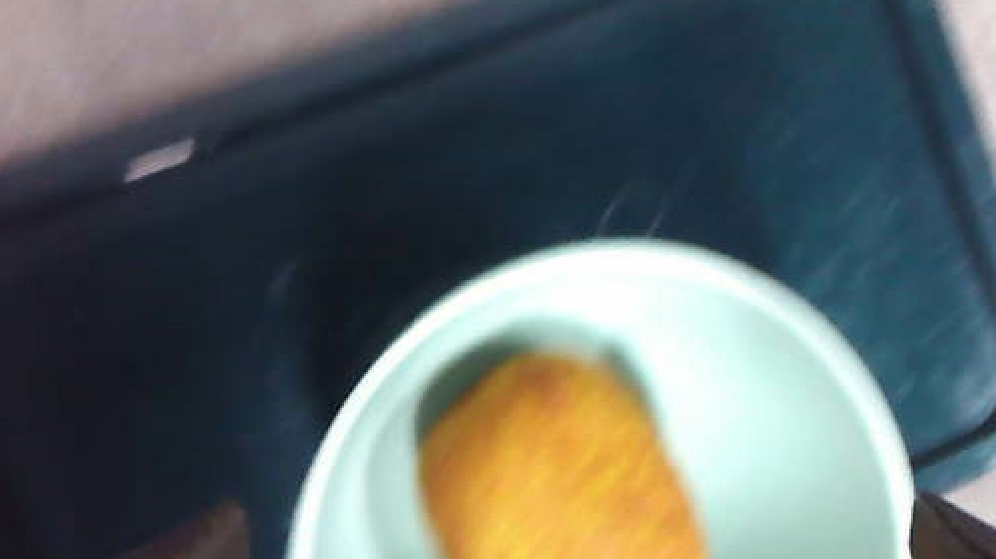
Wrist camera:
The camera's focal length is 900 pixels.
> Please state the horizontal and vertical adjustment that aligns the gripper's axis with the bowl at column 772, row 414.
right by 4 cm and down by 2 cm
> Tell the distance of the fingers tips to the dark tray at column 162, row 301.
13 cm
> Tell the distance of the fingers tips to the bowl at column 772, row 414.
9 cm
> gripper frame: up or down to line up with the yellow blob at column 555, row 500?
down
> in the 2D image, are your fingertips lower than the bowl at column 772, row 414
yes
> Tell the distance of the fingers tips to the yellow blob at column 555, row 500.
6 cm
